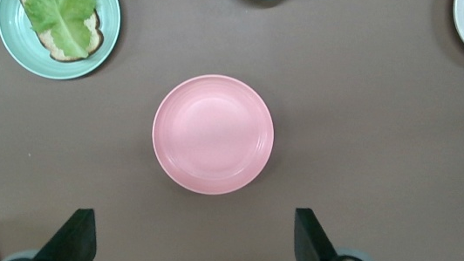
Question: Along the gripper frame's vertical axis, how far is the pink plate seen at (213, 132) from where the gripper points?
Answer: 4.8 cm down

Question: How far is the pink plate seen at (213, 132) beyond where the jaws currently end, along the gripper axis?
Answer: 40.8 cm

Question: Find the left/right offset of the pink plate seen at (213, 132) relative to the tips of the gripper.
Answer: 0.3 cm right

